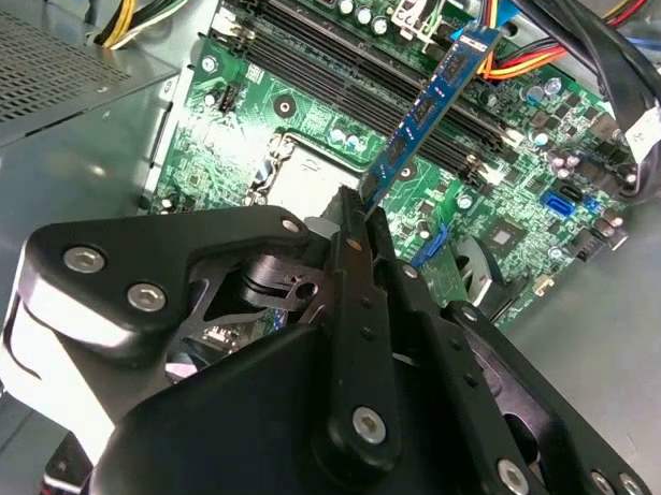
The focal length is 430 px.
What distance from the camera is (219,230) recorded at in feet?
0.324

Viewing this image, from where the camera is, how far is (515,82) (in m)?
0.212

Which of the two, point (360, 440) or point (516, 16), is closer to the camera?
point (360, 440)

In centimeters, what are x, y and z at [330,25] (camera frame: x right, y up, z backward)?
(0.0, 10.2, -19.3)

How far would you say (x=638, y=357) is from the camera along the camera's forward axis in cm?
20.2

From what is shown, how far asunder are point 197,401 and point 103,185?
0.554ft

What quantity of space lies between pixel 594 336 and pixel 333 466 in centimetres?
21.9

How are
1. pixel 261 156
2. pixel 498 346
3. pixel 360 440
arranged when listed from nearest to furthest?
pixel 360 440, pixel 498 346, pixel 261 156

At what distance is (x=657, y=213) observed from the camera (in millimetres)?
222

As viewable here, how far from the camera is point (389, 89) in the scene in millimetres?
213

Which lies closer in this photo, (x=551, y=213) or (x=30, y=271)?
(x=30, y=271)

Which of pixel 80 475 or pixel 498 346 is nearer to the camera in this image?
pixel 498 346

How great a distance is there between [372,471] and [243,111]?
20.5 centimetres

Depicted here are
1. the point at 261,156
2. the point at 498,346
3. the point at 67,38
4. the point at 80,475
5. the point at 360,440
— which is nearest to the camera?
the point at 360,440

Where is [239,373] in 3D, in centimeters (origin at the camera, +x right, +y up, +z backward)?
(-1.6, -2.1, -7.2)

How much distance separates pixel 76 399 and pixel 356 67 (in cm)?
18.8

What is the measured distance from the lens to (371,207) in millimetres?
159

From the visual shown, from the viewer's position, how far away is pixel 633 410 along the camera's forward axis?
193 mm

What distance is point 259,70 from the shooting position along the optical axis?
217 mm

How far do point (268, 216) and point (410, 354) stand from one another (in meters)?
0.051

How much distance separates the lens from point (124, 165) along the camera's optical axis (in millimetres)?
213

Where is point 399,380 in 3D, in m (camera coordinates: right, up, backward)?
(0.014, -0.028, -0.090)

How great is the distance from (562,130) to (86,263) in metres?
0.231
